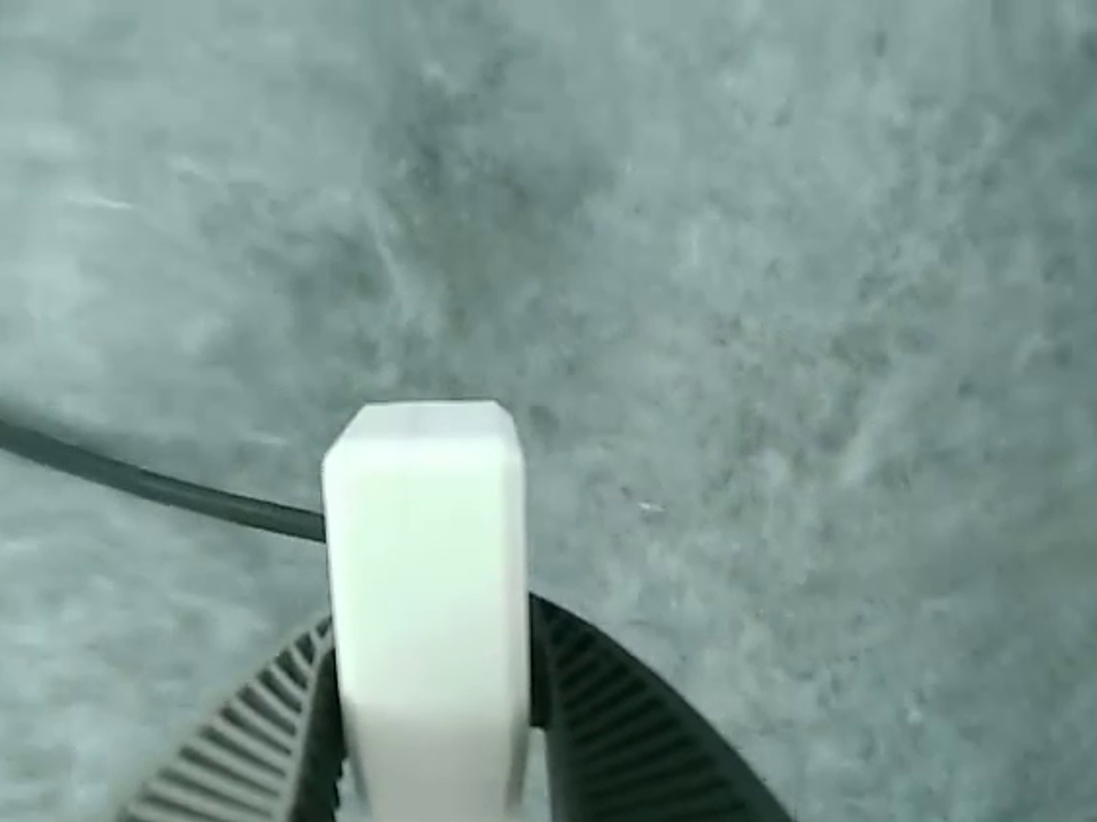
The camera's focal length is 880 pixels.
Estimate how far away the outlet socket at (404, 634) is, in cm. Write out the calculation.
Real span ~ 2.2 cm
Endpoints: (334, 637), (527, 631)
Span in the image = sqrt((527 - 334)**2 + (637 - 631)**2) = 193 px
Depth = focal length * real span / span in the image = 880 * 2.2 / 193 = 10.0 cm
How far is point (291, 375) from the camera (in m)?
0.168
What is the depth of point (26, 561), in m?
0.165
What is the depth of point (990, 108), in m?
0.181
